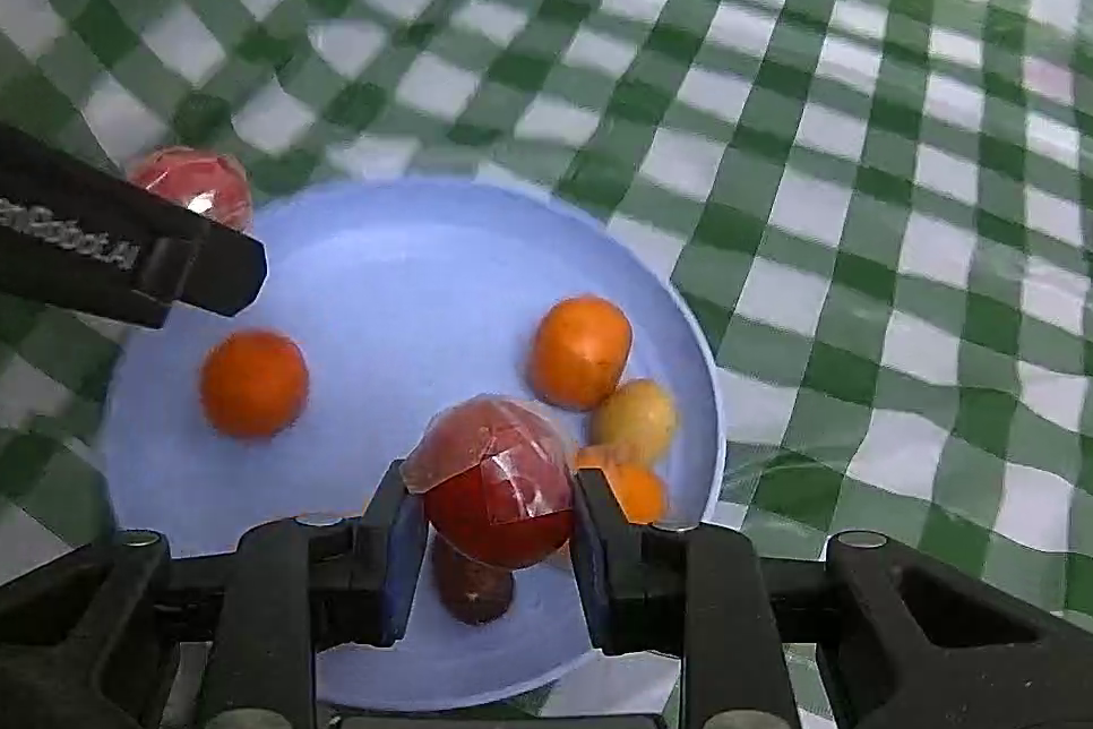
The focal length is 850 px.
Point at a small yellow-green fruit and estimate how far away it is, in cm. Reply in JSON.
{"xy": [635, 420], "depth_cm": 26.3}
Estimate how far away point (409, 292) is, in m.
0.318
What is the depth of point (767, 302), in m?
0.327
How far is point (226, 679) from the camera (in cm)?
6.4
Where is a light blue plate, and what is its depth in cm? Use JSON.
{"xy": [409, 292], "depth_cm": 31.8}
